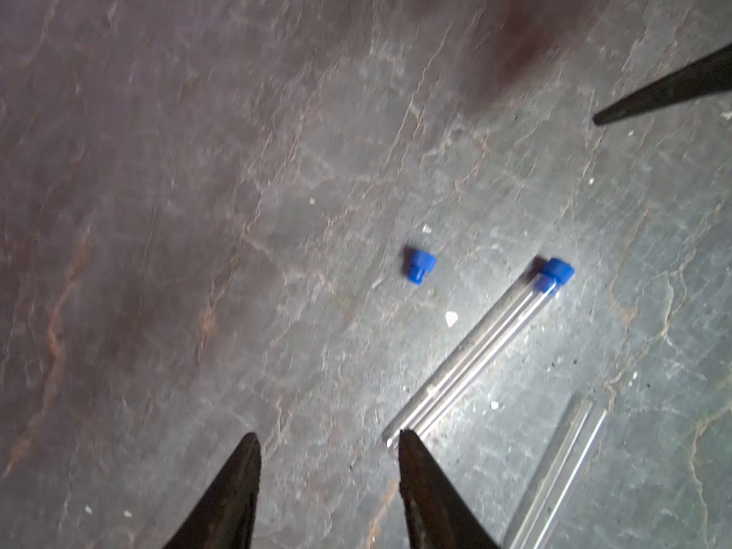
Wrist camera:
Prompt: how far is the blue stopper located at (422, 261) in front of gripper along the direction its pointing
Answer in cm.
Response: 12.4 cm

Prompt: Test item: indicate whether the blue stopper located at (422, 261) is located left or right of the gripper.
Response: right

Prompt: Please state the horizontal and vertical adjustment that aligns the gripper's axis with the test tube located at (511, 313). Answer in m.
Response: 0.123 m to the right, 0.030 m down

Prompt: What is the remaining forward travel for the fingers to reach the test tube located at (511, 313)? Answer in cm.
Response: 11.4 cm

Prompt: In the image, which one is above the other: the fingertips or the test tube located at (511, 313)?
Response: the test tube located at (511, 313)

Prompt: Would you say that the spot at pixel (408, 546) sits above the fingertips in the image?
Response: no

